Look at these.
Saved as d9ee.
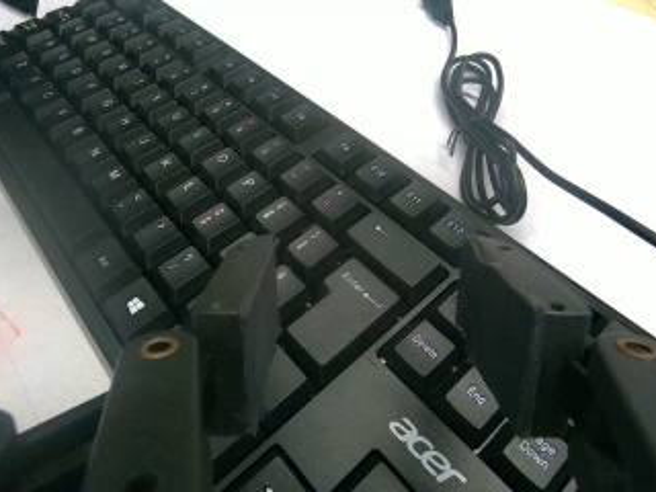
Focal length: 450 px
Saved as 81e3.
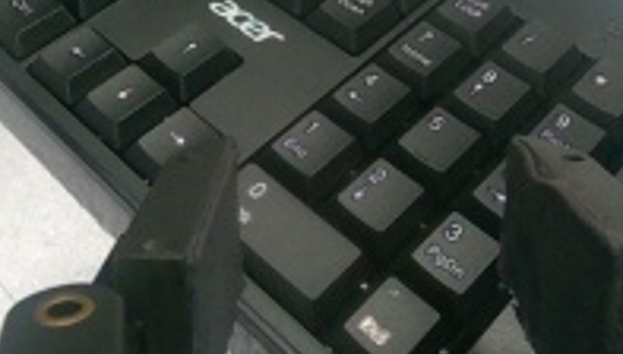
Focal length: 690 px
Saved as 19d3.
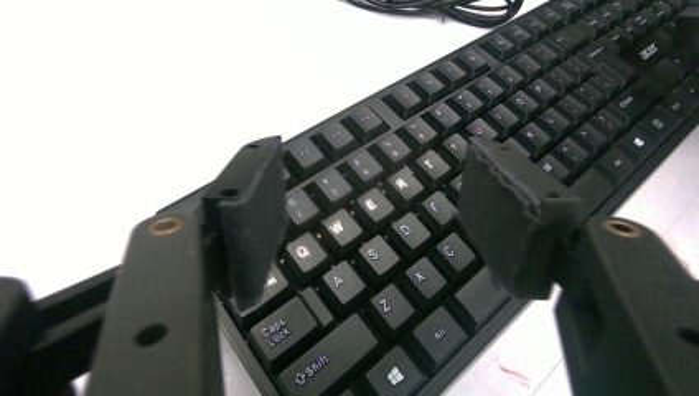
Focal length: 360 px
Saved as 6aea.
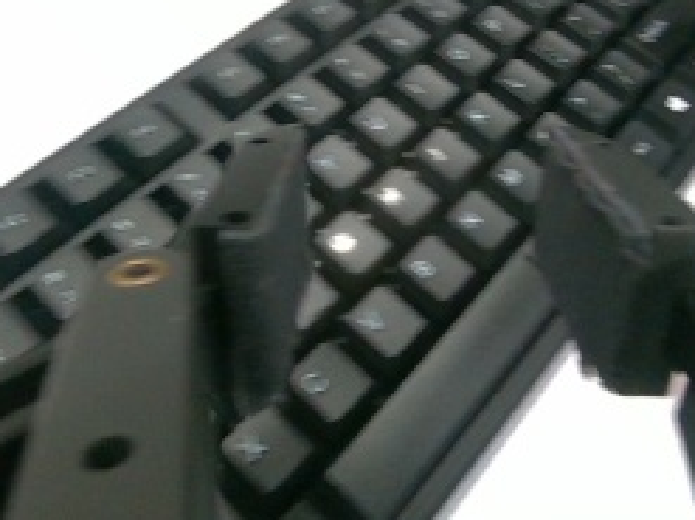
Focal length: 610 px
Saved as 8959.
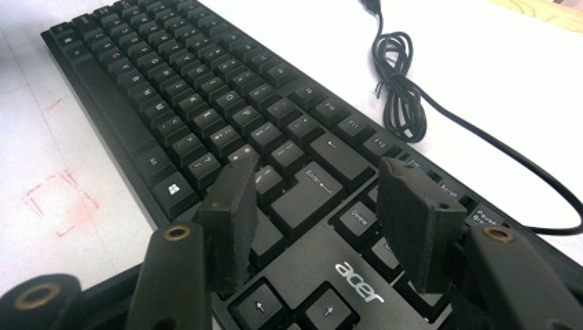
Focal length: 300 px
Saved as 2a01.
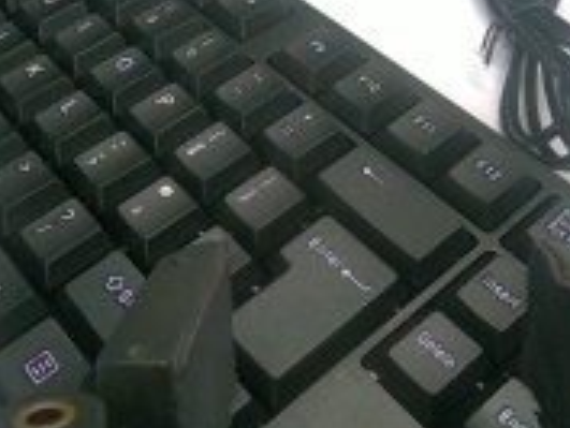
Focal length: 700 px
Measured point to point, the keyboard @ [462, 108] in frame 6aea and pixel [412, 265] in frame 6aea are 2.1 in apart.
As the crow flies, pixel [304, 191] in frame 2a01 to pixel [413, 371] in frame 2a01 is 2.0 in.
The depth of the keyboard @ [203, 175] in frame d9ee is 7.1 in.
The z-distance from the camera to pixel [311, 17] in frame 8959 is 11.3 in.
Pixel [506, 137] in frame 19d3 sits 7.6 in from the camera.
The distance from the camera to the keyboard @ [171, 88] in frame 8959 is 7.7 in.
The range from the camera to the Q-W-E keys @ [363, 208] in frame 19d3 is 6.3 in.
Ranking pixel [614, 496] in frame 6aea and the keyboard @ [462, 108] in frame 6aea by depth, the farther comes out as the keyboard @ [462, 108] in frame 6aea.
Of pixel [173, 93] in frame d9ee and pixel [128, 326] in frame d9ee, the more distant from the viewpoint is pixel [173, 93] in frame d9ee.
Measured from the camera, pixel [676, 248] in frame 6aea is 3.0 in away.
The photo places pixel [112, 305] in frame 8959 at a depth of 2.4 in.
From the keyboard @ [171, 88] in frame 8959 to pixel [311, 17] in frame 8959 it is 6.4 in.
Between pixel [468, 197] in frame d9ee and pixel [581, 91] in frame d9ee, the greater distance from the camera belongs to pixel [581, 91] in frame d9ee.
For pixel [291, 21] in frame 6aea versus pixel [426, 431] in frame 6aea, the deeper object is pixel [291, 21] in frame 6aea.
